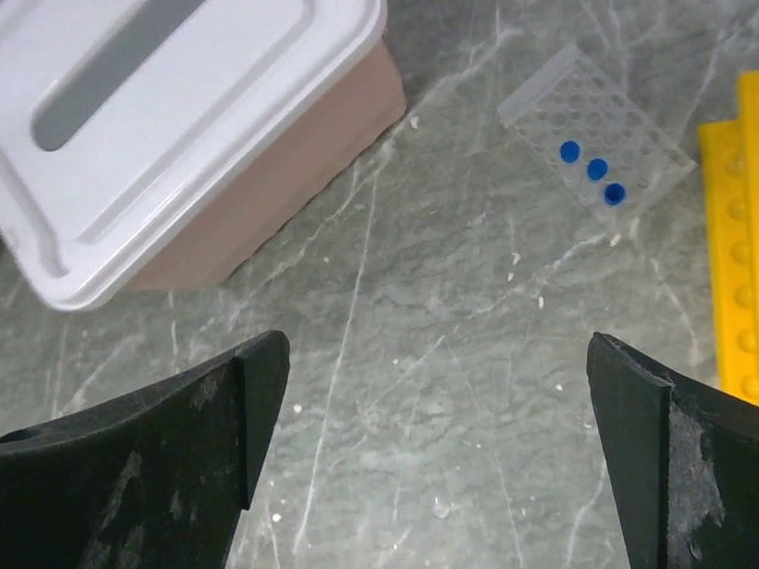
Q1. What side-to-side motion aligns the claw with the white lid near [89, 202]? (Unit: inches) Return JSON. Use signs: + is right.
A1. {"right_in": -8.8}

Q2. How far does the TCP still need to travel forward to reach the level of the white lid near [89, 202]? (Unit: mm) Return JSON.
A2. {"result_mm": 159}

